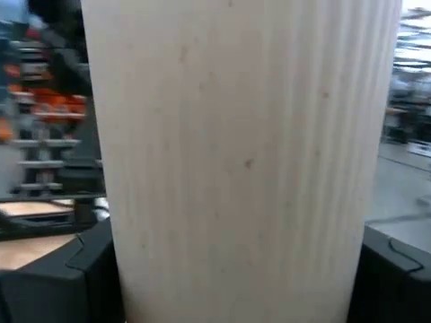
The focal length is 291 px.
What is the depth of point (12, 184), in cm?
264.3
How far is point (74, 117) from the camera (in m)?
2.080
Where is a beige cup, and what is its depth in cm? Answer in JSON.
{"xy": [242, 154], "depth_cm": 4.9}
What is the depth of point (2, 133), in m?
3.658
